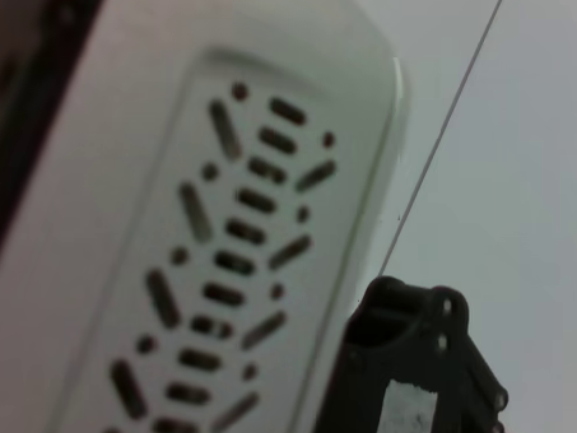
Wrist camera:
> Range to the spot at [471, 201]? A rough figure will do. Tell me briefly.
It's roughly 21 inches from the lens.
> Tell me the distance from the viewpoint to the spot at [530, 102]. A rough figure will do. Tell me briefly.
It's roughly 20 inches from the lens.
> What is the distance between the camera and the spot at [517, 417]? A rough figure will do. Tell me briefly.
It's 19 inches away.
